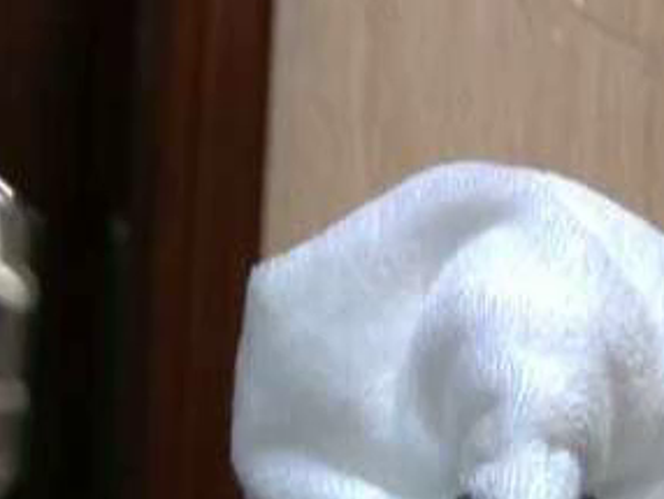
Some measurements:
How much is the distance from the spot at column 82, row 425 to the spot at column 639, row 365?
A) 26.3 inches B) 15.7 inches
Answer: B
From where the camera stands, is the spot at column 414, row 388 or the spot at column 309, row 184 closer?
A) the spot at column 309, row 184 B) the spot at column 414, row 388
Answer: B
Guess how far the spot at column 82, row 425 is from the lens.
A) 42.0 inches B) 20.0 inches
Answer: B
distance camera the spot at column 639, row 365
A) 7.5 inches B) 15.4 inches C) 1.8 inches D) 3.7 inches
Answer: A
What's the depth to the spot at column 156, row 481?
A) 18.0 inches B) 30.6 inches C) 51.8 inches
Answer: A
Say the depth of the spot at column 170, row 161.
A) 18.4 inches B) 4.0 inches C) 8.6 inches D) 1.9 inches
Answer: A
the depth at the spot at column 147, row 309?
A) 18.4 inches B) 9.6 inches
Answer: A
